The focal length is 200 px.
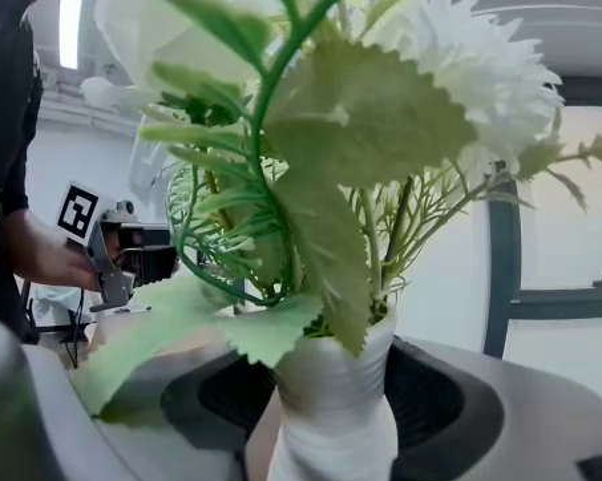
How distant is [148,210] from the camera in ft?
8.14

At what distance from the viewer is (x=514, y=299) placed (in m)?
0.44

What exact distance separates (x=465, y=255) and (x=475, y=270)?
0.07m

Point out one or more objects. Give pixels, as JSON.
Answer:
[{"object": "white ribbed vase", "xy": [327, 467]}]

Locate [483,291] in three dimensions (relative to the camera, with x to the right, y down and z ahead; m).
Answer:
(0.683, 0.203, 0.569)

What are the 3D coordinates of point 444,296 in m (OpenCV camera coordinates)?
(0.572, 0.235, 0.672)

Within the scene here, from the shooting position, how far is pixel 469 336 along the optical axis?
23.18 inches

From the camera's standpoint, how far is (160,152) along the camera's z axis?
5.399 ft

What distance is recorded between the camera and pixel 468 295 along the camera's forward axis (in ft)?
2.00

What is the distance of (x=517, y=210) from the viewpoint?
443 millimetres

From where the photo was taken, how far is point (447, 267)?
0.67 metres

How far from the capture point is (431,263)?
2.348 feet

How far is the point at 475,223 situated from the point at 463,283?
242mm

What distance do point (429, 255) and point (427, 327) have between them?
312 mm
